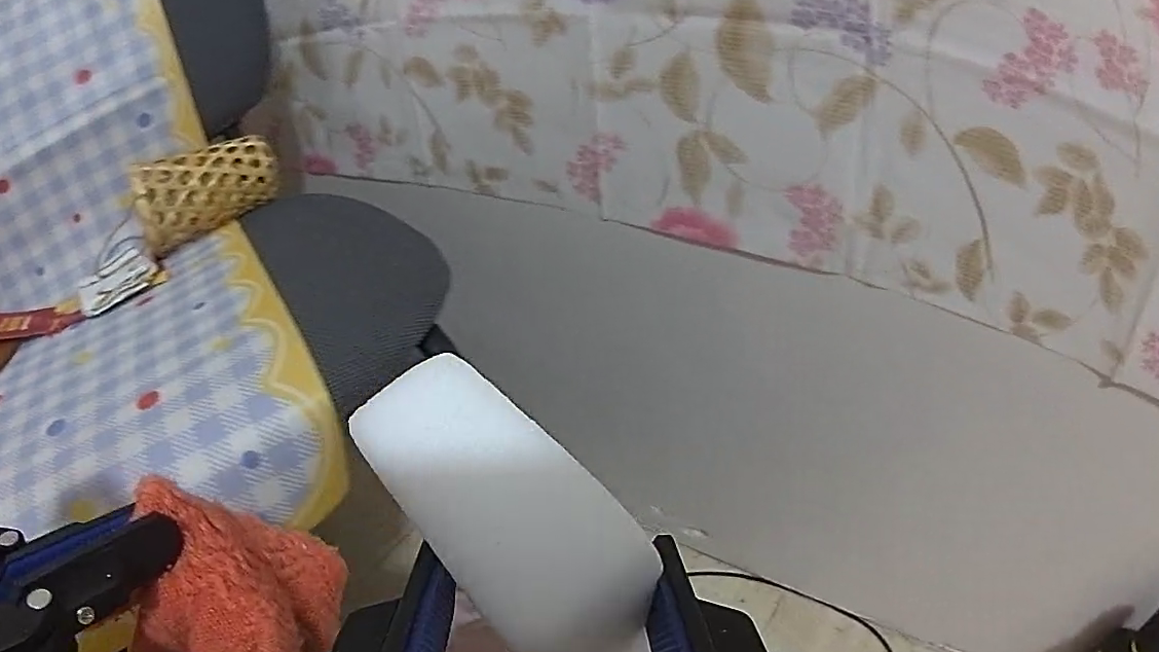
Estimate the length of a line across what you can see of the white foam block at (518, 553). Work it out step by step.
Actual size ≈ 3.0 cm
Edge pixels: (468, 594), (602, 486)
Size in the image = √((602 − 468)² + (594 − 486)²) = 172 px
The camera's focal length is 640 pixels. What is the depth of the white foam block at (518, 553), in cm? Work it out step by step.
Distance = focal length × actual size ÷ size in the image = 640 × 3.0 ÷ 172 = 11.2 cm
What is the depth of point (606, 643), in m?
0.11
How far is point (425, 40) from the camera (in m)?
0.53
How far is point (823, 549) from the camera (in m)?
0.62
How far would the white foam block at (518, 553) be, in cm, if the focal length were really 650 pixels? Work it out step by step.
Distance = focal length × actual size ÷ size in the image = 650 × 3.0 ÷ 172 = 11.3 cm
